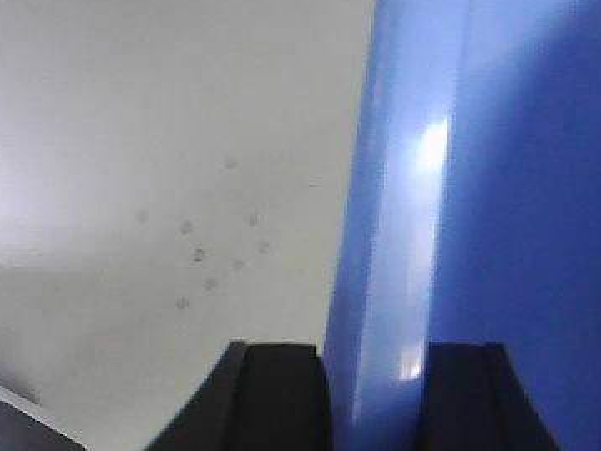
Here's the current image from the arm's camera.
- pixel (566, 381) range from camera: 19 cm
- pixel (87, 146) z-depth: 108 cm
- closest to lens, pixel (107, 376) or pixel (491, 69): pixel (491, 69)
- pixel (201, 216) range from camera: 117 cm
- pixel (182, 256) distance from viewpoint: 116 cm
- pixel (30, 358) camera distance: 109 cm
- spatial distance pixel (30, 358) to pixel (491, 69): 101 cm
